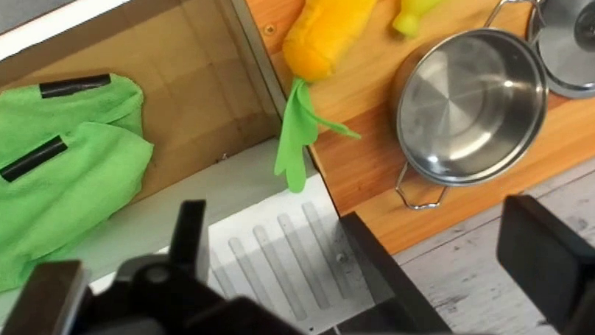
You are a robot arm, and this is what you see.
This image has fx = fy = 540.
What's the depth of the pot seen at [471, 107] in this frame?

36.0 cm

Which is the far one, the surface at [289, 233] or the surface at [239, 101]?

the surface at [239, 101]

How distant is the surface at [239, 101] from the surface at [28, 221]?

17.9 cm

